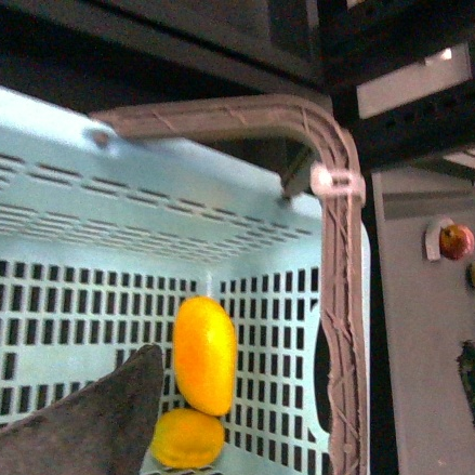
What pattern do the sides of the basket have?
They have rows of narrow slots cut through them.
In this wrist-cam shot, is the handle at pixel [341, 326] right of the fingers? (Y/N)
Y.
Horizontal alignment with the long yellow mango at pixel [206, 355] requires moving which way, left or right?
Left.
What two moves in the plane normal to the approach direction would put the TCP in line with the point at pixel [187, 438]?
8.2 centimeters left, 28.3 centimeters down.
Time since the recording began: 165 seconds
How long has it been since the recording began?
It has been 165 seconds since the recording began.
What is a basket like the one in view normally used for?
Holding and carrying things
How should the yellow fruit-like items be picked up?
Gently, without squeezing hard
